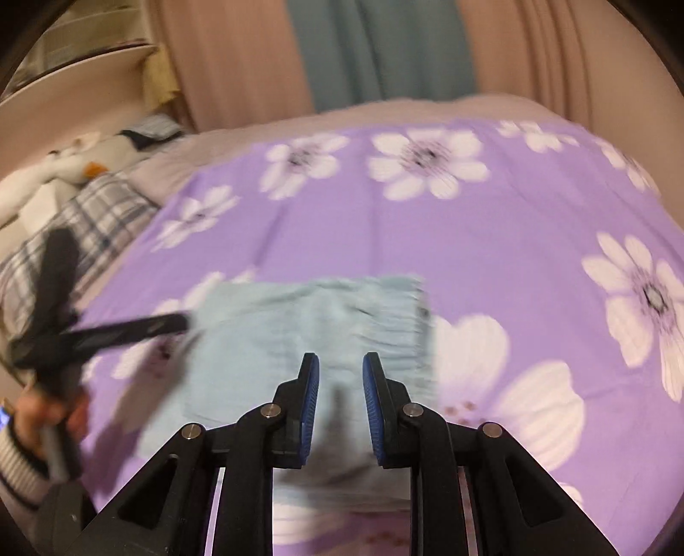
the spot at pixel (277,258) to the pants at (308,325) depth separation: 14.9 centimeters
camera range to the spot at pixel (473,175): 37.5 centimeters
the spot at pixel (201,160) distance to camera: 89.1 centimeters
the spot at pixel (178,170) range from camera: 78.9 centimeters
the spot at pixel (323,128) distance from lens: 78.8 centimeters
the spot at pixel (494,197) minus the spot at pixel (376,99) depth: -69.3 centimeters
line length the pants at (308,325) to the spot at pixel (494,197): 31.2 centimeters
